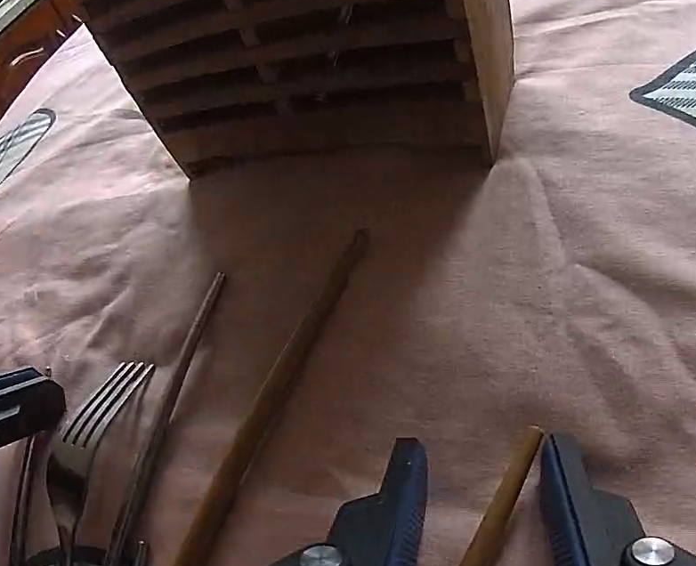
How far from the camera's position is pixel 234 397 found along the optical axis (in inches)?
6.25

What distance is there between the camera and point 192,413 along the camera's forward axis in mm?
161

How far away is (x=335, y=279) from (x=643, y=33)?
6.98 inches

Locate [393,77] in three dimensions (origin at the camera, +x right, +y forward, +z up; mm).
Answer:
(12, 168, 66)

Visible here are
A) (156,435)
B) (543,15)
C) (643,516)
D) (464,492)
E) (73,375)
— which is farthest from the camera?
(543,15)

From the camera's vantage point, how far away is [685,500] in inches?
3.74

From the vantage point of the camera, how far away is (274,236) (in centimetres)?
19.4

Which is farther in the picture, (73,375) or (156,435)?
(73,375)

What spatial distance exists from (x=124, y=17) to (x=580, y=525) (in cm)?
21.0

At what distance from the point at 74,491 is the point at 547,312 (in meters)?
0.155

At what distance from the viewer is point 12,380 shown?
183 millimetres

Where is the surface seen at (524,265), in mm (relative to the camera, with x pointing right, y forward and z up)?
(50, 151, 5)

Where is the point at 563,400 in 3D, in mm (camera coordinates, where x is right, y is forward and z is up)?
(51, 122, -28)

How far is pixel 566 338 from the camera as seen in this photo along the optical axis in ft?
0.432

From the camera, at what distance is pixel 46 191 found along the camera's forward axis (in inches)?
11.68

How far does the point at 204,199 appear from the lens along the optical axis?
0.739 feet

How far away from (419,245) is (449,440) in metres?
0.065

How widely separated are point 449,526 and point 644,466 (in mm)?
47

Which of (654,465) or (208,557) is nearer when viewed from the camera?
(654,465)

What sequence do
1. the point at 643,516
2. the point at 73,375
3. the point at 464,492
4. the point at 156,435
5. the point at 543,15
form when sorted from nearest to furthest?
the point at 643,516 → the point at 464,492 → the point at 156,435 → the point at 73,375 → the point at 543,15

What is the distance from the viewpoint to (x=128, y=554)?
140 millimetres

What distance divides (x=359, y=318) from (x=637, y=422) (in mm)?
82

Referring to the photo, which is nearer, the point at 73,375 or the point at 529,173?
the point at 529,173
